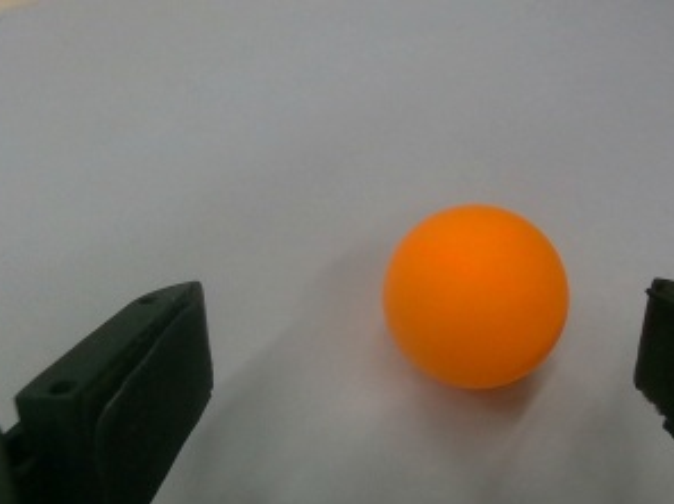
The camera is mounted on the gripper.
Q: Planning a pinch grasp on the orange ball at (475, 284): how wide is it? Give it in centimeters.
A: Side to side, the width of the orange ball at (475, 284) is about 3.7 cm.
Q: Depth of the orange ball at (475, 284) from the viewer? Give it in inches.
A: The orange ball at (475, 284) appears at a camera distance of 3.7 in.
